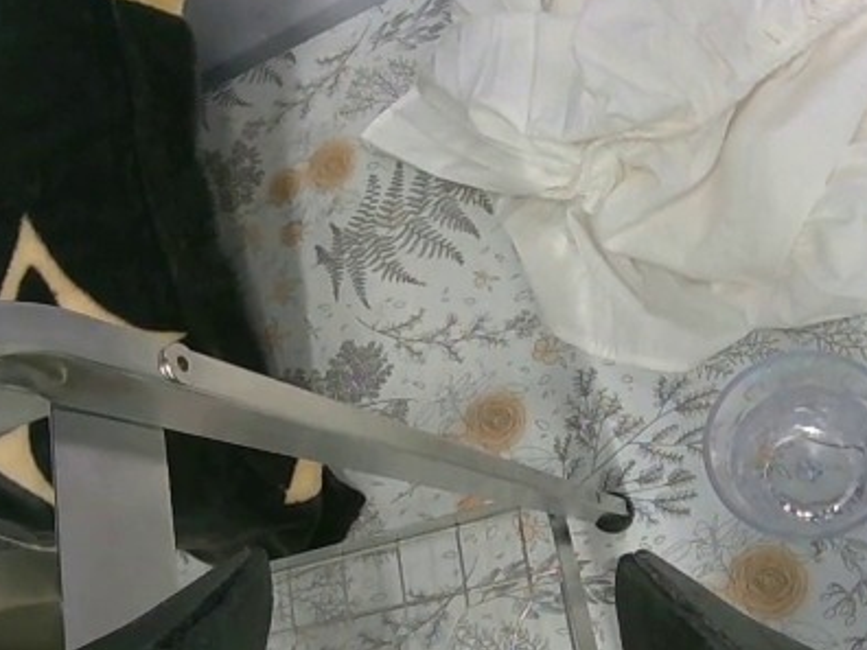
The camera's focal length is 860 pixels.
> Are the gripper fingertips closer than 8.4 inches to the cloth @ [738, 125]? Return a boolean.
False
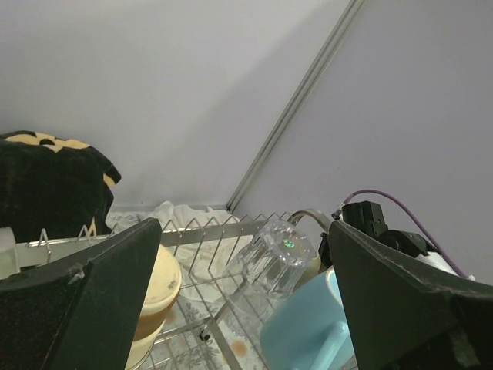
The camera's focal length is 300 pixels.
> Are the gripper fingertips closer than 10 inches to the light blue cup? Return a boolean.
True
